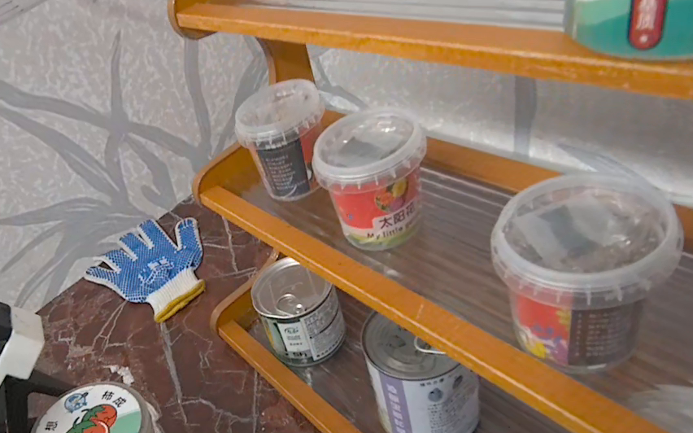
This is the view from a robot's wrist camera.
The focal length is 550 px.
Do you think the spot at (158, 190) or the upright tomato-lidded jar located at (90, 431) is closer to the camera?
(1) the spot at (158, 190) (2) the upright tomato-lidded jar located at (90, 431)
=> 2
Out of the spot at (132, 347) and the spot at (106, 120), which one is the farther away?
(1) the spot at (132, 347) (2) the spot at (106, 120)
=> 2
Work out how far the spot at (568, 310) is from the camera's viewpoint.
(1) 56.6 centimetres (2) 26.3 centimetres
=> 2
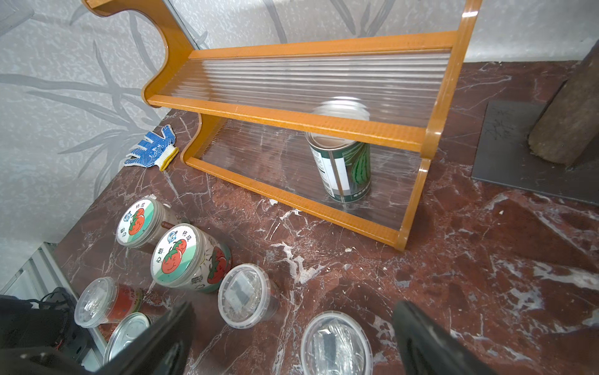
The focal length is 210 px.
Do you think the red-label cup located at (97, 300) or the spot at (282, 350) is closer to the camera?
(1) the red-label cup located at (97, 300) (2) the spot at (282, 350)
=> 2
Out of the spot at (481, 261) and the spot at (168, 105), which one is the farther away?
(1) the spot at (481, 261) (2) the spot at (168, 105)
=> 2
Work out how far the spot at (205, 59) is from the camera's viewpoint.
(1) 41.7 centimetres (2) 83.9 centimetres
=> 1
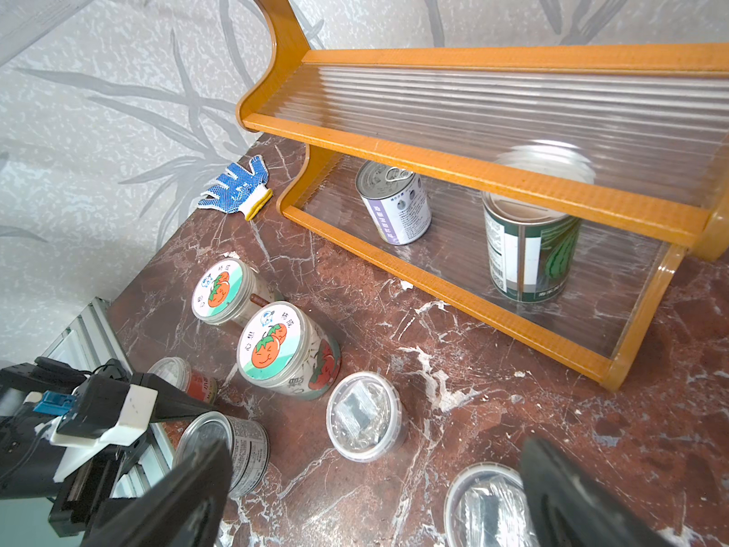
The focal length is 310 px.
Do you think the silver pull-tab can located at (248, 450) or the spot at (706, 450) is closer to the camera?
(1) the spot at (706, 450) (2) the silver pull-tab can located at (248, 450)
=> 1
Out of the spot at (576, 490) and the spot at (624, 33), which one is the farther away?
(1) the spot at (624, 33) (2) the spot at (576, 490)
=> 1
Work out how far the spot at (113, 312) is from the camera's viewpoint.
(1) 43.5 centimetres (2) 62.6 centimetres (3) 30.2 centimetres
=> 2
